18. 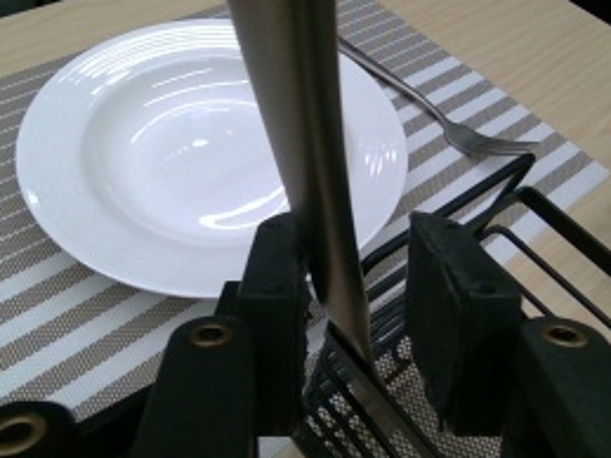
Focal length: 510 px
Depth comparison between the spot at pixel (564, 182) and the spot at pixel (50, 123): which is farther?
The spot at pixel (564, 182)
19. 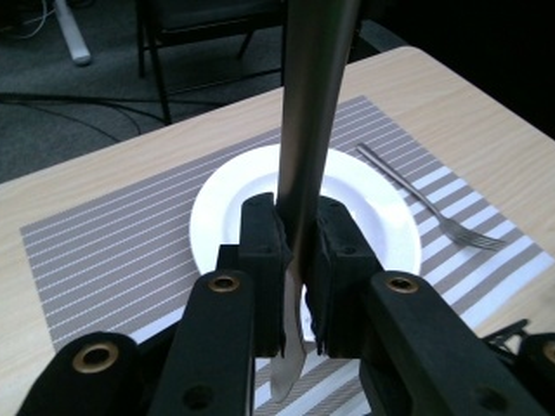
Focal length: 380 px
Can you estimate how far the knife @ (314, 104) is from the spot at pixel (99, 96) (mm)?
1561 millimetres
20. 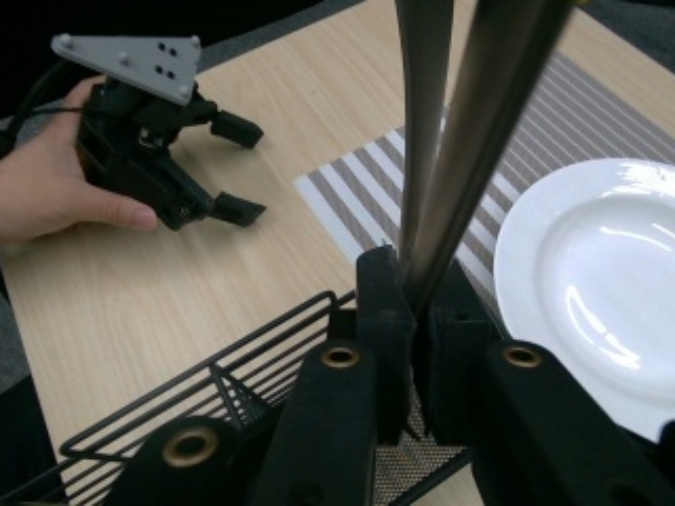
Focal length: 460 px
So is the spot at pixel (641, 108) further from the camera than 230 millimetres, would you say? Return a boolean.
True
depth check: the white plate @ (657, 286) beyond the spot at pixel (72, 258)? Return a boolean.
False
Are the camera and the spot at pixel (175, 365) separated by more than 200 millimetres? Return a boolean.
True
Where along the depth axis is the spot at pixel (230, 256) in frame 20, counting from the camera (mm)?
361 millimetres
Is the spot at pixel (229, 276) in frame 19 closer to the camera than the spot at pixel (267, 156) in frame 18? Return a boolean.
True
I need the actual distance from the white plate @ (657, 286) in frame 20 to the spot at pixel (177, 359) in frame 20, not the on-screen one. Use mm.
343 millimetres
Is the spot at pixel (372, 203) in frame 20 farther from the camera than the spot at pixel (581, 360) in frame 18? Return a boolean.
True
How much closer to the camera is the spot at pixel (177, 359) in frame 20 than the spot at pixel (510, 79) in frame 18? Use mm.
77 millimetres
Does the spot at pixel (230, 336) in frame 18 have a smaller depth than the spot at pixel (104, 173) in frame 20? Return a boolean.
True
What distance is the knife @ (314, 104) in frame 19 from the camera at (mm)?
67 millimetres
